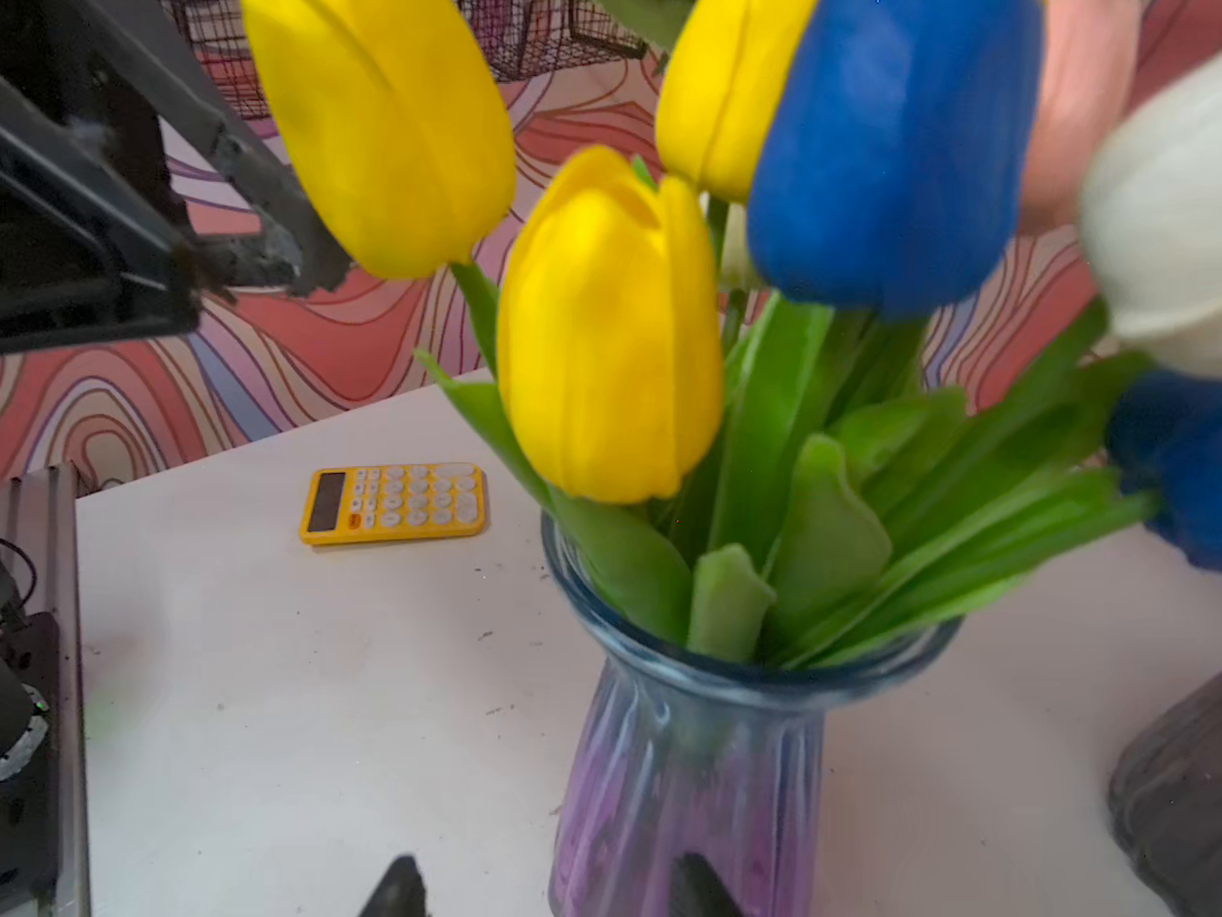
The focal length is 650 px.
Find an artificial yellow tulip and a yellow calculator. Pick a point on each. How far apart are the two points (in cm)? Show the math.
Artificial yellow tulip: pixel (727, 70), depth ≈ 11.5 cm
Yellow calculator: pixel (371, 504), depth ≈ 51.9 cm
Offset across the image ≈ 18.1 cm
Depth offset = 51.9 - 11.5 = 40.4 cm
Distance = √(offset across the image² + depth offset²) = √(18.1² + 40.4²) = 44.3 cm
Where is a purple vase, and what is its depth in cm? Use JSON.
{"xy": [695, 772], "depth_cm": 18.1}
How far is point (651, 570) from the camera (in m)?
0.12
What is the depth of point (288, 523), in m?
0.53
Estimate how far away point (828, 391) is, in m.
0.12
